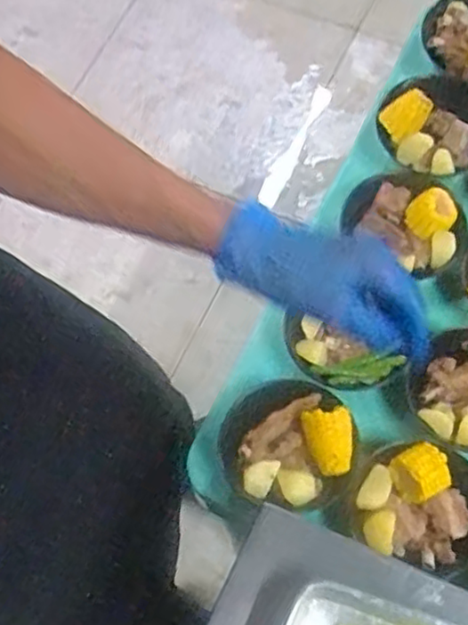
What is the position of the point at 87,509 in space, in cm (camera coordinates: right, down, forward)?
(-15.5, 21.0, 71.4)

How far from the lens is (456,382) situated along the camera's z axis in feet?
2.314

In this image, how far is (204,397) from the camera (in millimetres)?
1539

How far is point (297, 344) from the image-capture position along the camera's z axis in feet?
2.482

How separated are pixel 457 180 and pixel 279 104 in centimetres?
100.0

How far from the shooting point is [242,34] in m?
1.850

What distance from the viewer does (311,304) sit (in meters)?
0.483

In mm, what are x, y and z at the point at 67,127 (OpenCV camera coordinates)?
(-104, -112, 477)

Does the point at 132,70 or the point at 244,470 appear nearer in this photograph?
the point at 244,470

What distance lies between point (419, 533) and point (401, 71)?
56.0 cm

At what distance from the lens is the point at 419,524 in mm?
647

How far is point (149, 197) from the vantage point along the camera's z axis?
19.00 inches

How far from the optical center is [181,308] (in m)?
1.549

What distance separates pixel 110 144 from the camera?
0.485m

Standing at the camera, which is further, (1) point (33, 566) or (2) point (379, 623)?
(1) point (33, 566)

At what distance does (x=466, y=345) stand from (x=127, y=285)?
3.192ft

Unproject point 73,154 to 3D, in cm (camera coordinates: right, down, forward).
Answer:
(-10.2, -9.7, 48.0)

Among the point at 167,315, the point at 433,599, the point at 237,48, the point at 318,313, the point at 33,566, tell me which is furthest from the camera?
the point at 237,48

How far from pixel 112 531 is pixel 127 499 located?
0.038 metres

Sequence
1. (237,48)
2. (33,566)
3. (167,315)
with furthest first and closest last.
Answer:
(237,48)
(167,315)
(33,566)

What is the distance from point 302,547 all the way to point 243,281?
0.244 m

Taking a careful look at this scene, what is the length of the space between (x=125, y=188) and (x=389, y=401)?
39.1 cm

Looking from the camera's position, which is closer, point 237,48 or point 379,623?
point 379,623
